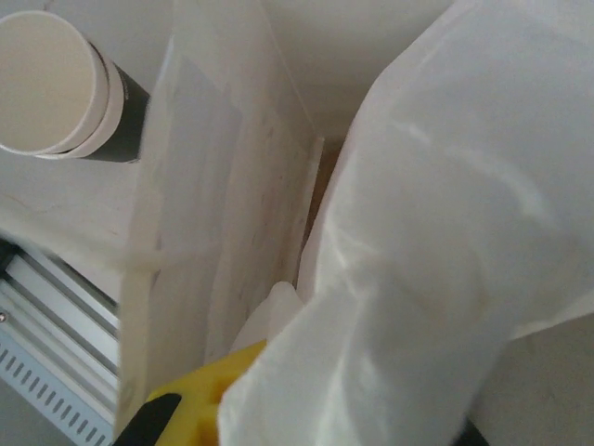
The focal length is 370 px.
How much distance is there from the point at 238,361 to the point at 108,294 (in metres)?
0.33

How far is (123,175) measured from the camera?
1.135ft

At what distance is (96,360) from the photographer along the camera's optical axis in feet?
1.16

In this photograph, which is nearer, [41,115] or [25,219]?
[41,115]

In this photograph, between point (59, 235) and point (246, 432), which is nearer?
point (246, 432)

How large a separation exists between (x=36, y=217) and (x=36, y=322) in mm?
105

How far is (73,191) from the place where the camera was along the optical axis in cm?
35.4

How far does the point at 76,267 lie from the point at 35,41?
21.2 centimetres

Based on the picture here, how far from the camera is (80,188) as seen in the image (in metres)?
0.35

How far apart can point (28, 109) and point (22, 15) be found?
0.184 feet

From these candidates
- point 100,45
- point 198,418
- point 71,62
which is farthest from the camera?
point 100,45

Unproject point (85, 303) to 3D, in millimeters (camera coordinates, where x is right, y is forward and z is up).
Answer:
(-205, 354, -79)

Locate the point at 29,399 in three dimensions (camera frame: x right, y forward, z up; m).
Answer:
(-0.269, 0.366, -0.178)

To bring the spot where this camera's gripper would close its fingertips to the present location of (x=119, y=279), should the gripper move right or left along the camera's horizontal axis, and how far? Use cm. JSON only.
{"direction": "left", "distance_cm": 17.1}

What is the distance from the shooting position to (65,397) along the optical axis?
1.178 feet

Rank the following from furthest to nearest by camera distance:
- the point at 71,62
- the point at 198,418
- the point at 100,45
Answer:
the point at 100,45 → the point at 71,62 → the point at 198,418

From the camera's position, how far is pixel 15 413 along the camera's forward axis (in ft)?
1.22

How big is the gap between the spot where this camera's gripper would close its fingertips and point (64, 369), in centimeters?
36.7

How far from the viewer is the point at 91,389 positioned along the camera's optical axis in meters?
0.35

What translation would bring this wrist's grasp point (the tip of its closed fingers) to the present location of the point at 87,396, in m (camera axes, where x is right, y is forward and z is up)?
(-0.205, 0.261, -0.137)

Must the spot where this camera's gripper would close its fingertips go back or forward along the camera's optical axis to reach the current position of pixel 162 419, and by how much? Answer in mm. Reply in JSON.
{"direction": "back", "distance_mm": 37}

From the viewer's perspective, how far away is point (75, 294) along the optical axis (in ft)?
1.17

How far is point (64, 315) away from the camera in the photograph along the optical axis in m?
0.36

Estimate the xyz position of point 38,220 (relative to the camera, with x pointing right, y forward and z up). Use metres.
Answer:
(-0.255, 0.359, 0.002)

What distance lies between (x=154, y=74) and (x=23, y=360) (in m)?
0.31

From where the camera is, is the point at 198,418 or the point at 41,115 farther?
the point at 41,115

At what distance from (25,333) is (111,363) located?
0.319ft
